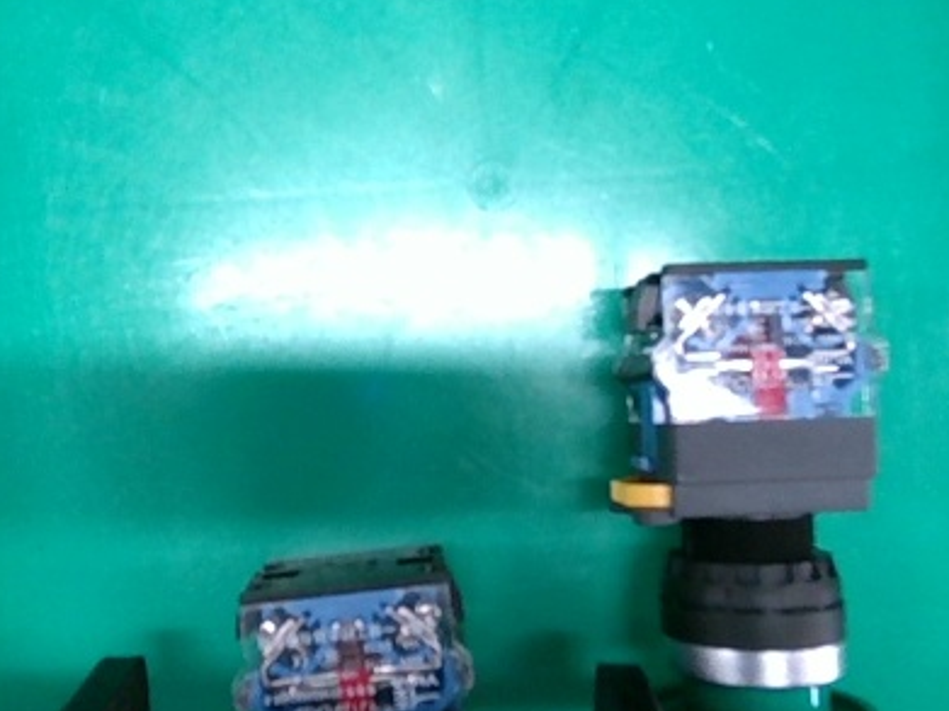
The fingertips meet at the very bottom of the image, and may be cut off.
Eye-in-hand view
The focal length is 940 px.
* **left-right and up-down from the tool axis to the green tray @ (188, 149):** Left 0.035 metres, up 0.097 metres.
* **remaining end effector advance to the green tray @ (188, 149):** 0.017 metres.
